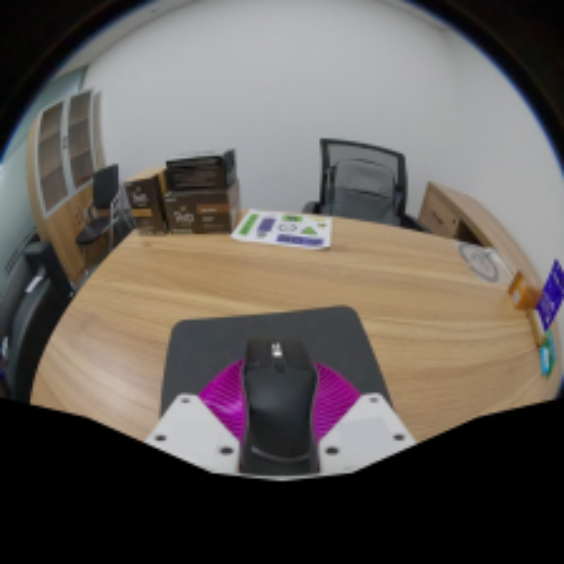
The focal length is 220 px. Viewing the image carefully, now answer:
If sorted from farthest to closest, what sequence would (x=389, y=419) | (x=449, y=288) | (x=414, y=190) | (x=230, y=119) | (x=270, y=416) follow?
1. (x=414, y=190)
2. (x=230, y=119)
3. (x=449, y=288)
4. (x=270, y=416)
5. (x=389, y=419)

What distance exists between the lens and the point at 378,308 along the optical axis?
0.308 metres

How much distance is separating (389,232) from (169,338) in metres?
0.499

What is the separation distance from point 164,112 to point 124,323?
182.2 cm

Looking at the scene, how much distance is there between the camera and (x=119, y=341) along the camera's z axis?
0.247 metres

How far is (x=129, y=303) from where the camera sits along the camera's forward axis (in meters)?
0.300

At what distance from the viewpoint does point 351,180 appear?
0.781 metres

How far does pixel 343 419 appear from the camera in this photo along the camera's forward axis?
0.081 meters

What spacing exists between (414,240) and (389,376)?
0.371 meters

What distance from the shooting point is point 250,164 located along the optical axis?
1.463m

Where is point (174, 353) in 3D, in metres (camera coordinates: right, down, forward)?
(-0.134, 0.091, 0.241)

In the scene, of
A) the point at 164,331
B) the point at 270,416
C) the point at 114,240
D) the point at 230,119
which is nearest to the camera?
the point at 270,416

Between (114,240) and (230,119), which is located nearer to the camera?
(230,119)

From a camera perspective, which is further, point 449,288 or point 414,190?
point 414,190

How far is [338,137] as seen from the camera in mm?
1238

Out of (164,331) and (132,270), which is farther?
(132,270)

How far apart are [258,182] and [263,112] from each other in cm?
56.1

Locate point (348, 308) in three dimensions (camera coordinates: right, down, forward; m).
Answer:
(0.095, 0.039, 0.305)

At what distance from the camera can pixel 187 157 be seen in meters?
0.351

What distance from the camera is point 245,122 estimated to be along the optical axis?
4.070 feet

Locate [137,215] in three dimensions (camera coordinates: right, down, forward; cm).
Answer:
(-33.9, -15.4, 41.6)

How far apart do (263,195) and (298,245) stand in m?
1.347

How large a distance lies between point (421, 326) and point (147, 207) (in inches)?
22.55
